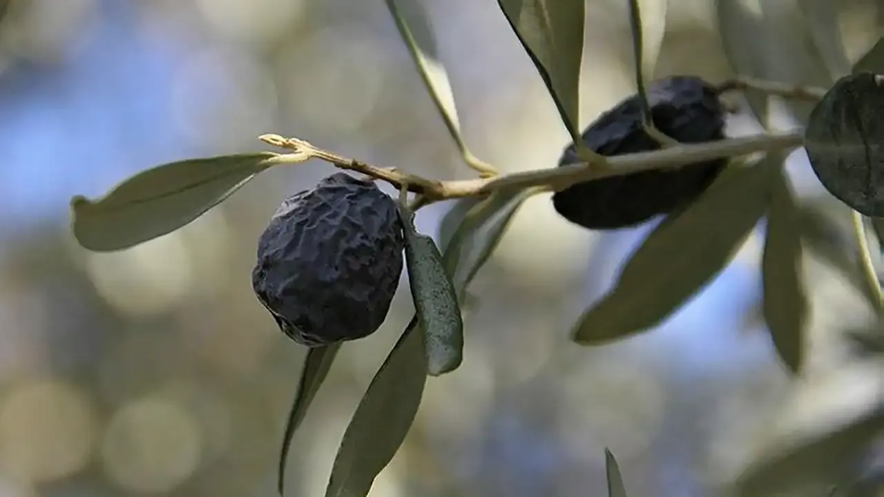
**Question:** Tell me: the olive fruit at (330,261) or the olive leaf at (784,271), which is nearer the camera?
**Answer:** It's the olive fruit.

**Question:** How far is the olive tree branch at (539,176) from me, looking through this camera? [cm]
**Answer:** It's roughly 15 centimetres from the lens.

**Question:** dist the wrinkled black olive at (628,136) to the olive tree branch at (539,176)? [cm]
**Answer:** Around 2 centimetres, point to point.

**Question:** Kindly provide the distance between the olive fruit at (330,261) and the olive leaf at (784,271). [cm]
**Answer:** Approximately 7 centimetres.

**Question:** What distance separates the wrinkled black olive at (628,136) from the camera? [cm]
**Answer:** Approximately 16 centimetres.

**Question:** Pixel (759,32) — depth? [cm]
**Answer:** Approximately 18 centimetres.

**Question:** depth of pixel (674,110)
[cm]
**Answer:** Around 16 centimetres.

